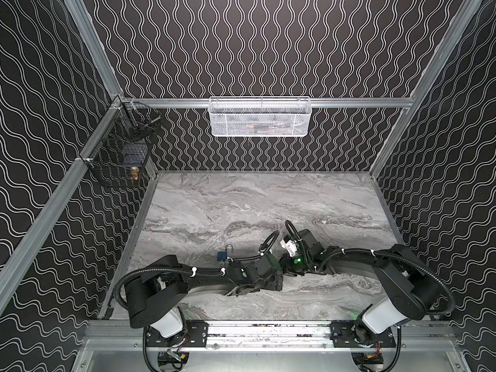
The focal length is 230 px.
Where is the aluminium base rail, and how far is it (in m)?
(220, 336), 0.768 m
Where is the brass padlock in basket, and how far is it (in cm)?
(135, 170), 82.6 cm
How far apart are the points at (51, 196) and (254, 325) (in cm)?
72.1
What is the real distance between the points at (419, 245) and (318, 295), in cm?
47.1
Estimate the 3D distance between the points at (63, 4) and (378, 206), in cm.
136.7
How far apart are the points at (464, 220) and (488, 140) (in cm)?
24.0
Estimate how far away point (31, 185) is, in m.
0.565
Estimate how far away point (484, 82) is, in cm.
65.9
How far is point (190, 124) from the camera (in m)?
1.053
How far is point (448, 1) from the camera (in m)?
0.710
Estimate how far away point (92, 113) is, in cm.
79.4
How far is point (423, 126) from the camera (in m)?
0.900
